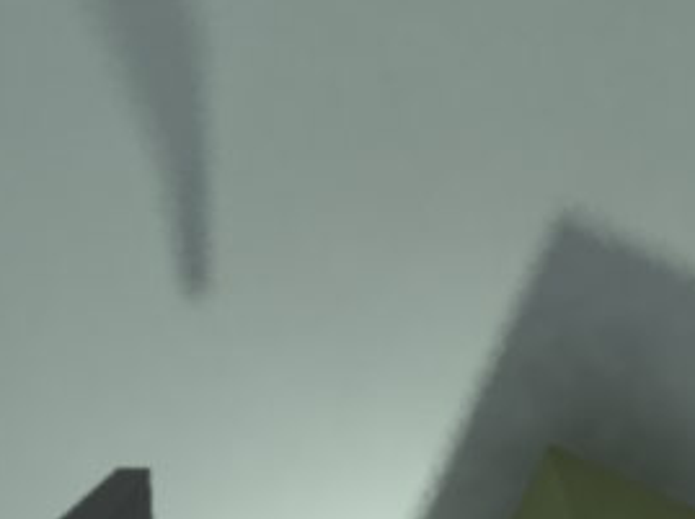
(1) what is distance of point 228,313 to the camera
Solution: About 148 mm
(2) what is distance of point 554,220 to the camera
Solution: About 138 mm
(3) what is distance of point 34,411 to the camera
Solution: About 155 mm
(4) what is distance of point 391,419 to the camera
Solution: About 146 mm
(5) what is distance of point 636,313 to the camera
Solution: About 138 mm
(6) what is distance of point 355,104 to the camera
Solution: About 141 mm
